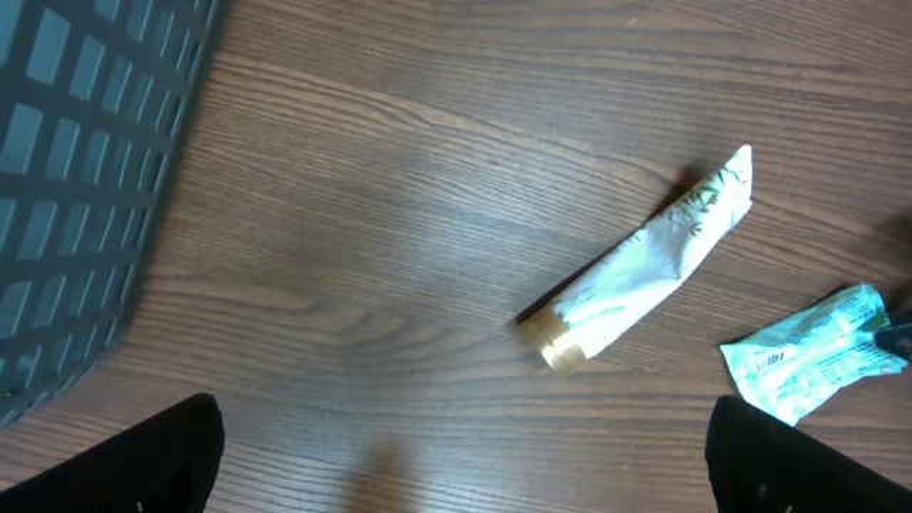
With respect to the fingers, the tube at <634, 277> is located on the right.
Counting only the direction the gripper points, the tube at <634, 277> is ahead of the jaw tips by 22.6 cm.
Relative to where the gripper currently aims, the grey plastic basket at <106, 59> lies 16.4 cm to the left and 6.2 cm up.
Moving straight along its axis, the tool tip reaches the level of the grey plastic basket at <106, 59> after 16.2 cm.
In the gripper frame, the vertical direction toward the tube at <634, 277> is down.
